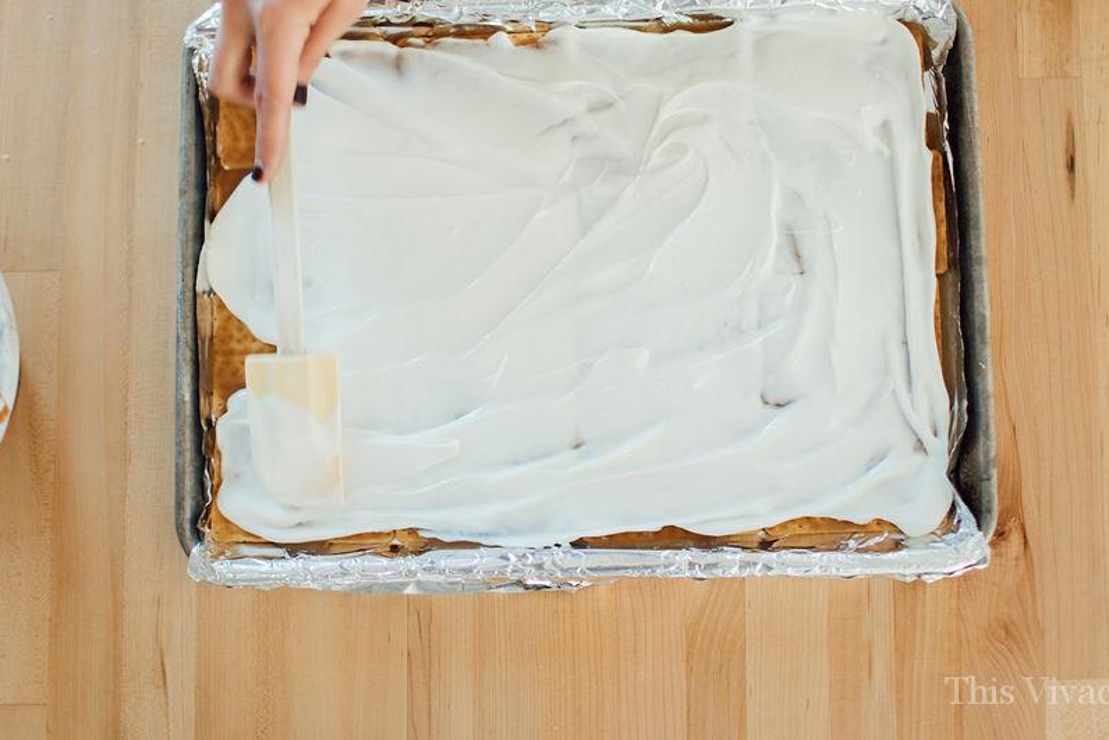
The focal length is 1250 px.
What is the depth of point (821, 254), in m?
0.71
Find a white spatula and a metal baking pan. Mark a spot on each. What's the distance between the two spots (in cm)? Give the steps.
White spatula: pixel (293, 376), depth: about 66.8 cm
Metal baking pan: pixel (970, 251), depth: about 70.8 cm
Difference in the image plane: about 38.1 cm
Depth difference = 70.8 - 66.8 = 4.0 cm
Straight-line distance = sqrt(difference in the image plane^2 + depth difference^2) = sqrt(38.1^2 + 4.0^2) = 38.3 cm
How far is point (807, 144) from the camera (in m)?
0.71
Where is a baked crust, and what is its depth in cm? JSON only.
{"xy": [241, 343], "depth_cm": 70.8}
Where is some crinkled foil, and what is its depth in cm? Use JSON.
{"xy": [609, 560], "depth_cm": 69.5}
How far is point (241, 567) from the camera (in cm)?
69.9
